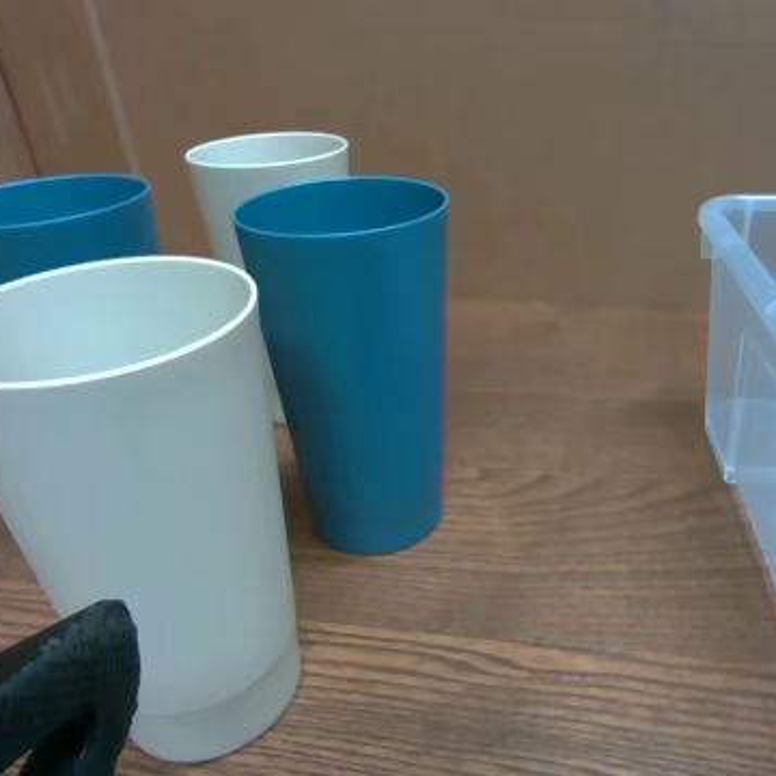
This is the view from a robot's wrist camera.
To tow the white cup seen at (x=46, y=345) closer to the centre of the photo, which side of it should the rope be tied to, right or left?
right
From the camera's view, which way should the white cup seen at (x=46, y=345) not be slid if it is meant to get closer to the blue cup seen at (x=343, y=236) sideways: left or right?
left
